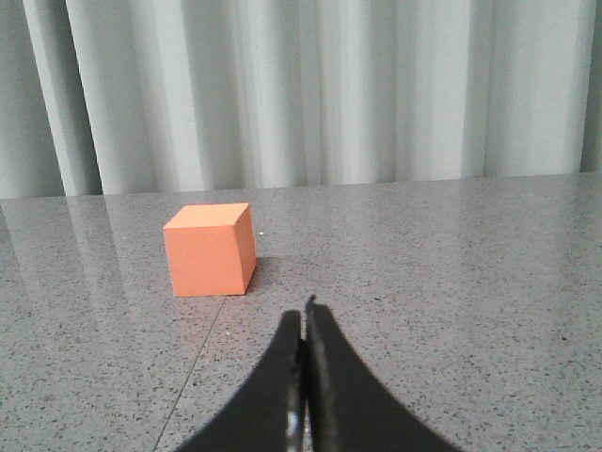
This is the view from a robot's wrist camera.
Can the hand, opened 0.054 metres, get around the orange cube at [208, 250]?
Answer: No.
